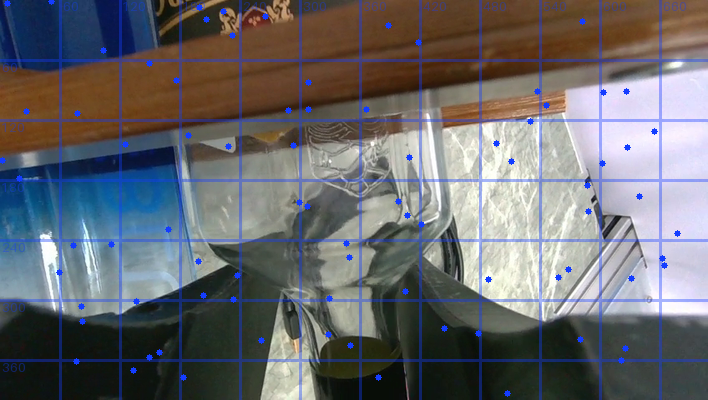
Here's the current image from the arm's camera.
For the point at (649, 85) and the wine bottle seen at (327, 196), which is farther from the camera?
point at (649, 85)

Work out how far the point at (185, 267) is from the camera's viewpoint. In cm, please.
16.1

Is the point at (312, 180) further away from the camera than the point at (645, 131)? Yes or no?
no

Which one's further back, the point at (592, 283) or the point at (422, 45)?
point at (592, 283)

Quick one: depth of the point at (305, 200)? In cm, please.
8.4

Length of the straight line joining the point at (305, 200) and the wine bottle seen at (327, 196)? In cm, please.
0.5

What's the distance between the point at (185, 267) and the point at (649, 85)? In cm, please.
45.9

